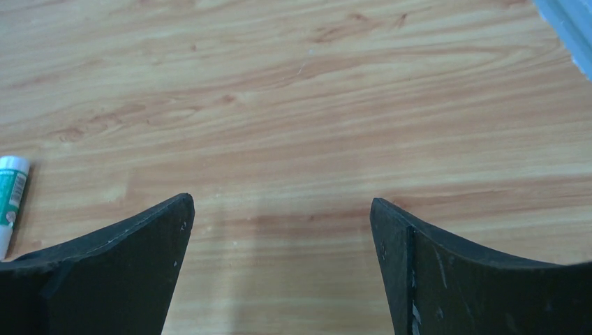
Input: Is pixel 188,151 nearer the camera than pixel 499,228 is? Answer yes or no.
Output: no
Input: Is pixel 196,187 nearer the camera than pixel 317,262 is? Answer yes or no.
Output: no
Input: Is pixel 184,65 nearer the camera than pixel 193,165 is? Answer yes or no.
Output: no
